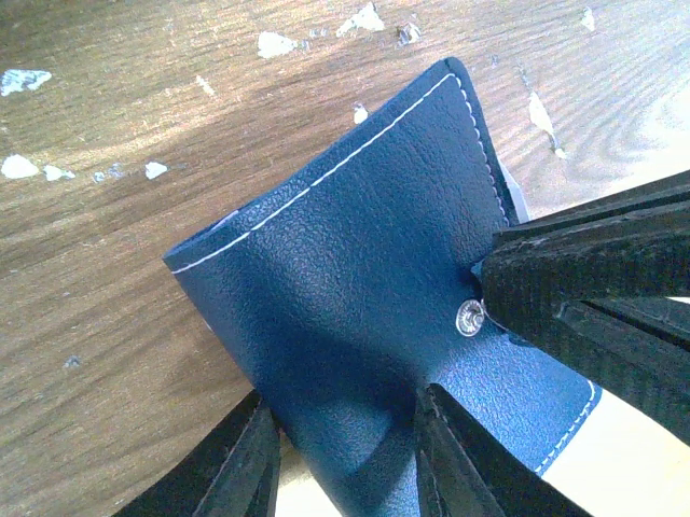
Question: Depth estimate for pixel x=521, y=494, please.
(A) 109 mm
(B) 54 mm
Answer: B

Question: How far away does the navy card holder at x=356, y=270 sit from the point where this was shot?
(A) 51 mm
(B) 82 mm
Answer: B

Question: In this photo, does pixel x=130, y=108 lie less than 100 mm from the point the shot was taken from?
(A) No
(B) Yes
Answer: B

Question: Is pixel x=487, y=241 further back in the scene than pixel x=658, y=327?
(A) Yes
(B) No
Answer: A

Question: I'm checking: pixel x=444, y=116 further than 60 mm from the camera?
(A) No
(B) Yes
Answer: B

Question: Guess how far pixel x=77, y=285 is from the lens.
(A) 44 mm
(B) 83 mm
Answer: B

